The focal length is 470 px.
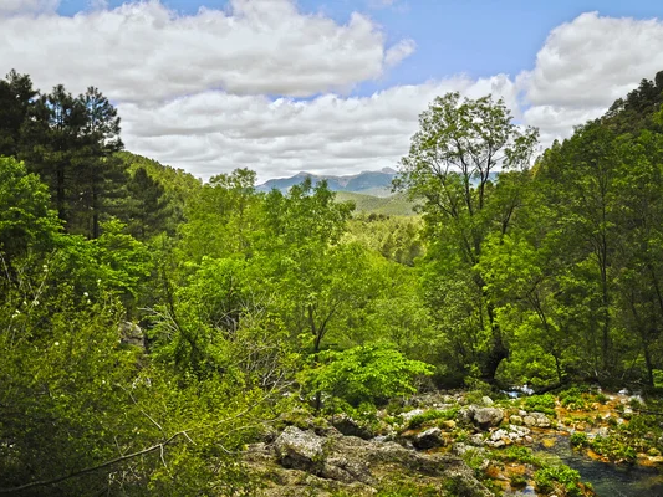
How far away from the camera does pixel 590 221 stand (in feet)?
70.7

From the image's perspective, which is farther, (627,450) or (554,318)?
(554,318)

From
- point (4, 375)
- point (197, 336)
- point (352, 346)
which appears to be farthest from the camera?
point (352, 346)

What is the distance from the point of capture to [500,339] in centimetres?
2435

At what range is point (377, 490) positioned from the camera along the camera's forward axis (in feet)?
34.8

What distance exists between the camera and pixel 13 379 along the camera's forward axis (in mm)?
6086

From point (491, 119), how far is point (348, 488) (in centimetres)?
1934

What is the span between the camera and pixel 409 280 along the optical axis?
3625 cm

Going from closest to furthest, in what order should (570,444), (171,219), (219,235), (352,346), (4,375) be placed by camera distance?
(4,375), (570,444), (352,346), (219,235), (171,219)

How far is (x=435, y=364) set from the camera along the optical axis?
85.7 feet

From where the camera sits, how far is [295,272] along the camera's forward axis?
1975 cm

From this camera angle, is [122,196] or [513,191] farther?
[122,196]

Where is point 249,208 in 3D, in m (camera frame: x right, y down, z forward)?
(-5.43, -2.67, 30.98)

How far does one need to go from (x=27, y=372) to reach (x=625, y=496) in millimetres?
14816

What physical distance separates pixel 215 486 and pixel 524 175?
21400 mm

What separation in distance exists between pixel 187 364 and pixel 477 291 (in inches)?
626

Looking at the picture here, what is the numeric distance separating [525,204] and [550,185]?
1416mm

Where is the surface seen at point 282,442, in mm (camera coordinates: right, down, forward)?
(-1277, 5114, 12332)

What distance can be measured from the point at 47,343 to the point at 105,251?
16.2 metres

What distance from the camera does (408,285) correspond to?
113ft

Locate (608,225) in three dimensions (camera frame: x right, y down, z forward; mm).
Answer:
(12070, -1002, 20568)

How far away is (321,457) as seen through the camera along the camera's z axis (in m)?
11.7

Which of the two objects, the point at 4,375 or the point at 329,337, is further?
the point at 329,337
